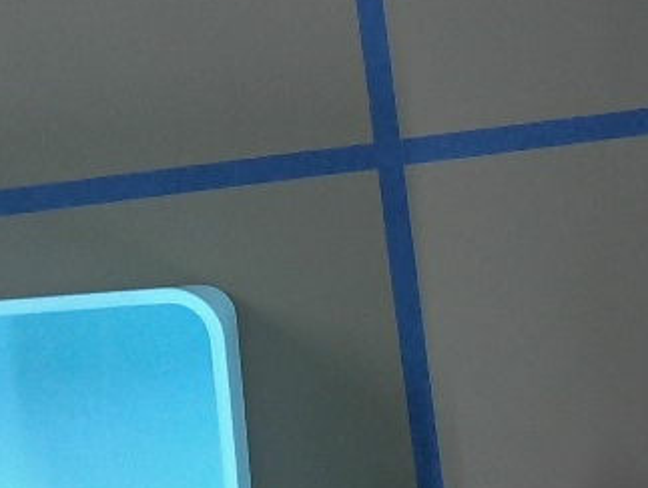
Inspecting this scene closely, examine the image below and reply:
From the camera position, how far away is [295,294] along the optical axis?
0.357m

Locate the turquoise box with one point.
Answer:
(205,344)

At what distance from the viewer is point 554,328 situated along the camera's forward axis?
1.168 ft

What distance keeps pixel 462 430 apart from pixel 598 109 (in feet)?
0.438

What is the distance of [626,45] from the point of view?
34.9cm

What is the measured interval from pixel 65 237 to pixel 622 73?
0.724ft

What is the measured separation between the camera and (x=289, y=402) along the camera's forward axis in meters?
0.360

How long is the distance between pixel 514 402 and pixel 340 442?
69 mm

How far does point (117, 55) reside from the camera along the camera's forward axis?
0.353m

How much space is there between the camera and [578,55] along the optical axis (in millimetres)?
349

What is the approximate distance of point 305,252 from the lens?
14.02 inches

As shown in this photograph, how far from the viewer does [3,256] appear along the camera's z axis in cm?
35.9

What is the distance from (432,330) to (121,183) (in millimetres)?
131

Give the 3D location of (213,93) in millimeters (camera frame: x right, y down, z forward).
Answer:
(-42, -57, 353)

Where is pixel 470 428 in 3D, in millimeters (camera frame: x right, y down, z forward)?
(57, 72, 359)
